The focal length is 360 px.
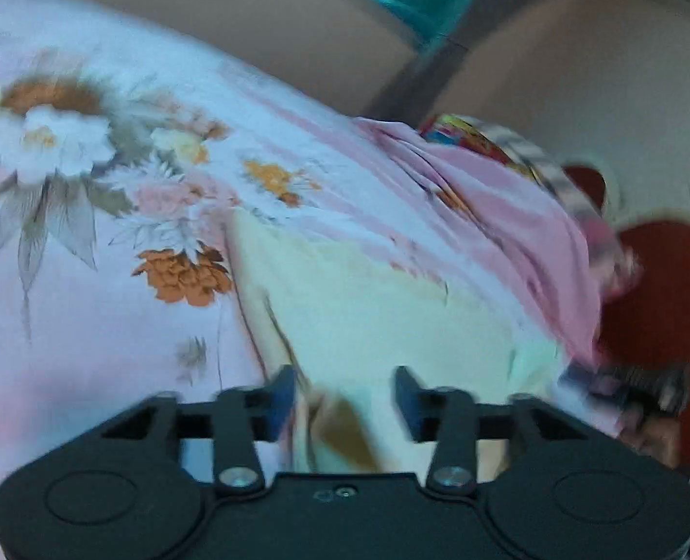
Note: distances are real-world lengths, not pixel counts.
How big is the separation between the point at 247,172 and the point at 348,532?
350 mm

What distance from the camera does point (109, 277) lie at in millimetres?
166

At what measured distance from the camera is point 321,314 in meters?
0.26

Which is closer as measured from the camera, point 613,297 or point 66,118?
point 66,118

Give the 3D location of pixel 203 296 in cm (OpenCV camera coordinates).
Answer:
(-8.4, 0.9, 20.4)

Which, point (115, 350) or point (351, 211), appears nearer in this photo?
point (115, 350)

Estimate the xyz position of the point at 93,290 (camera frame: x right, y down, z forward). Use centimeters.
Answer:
(-13.1, 0.5, 15.4)

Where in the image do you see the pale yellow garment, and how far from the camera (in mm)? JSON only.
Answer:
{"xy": [370, 308], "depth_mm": 309}

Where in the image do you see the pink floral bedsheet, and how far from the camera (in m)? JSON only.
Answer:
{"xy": [89, 192], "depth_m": 0.192}

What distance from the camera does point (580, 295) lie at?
70.9cm

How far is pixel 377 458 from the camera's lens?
0.635ft

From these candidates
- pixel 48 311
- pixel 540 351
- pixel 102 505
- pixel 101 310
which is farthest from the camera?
pixel 540 351

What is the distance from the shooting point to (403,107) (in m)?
1.52

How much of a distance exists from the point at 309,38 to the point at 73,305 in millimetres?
1563

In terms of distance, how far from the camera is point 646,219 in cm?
87.9

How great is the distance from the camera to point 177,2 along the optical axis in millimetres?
999

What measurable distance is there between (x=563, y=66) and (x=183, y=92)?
180.9 centimetres

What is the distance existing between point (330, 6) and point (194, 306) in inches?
61.68

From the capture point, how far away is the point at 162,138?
0.961 feet
